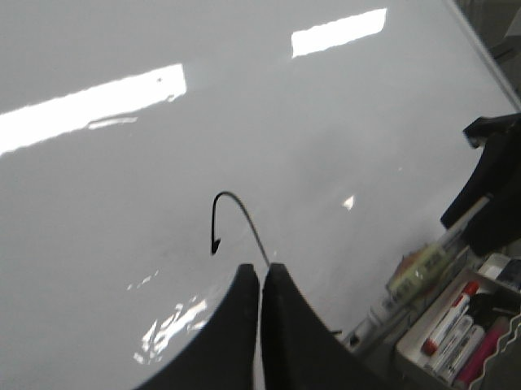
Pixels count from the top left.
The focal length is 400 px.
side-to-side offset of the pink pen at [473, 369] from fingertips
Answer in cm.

Right 24.1 centimeters

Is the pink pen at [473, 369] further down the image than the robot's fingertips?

Yes

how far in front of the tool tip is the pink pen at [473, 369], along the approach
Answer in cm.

About 24.8 centimeters

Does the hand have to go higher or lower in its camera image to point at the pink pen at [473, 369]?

Down

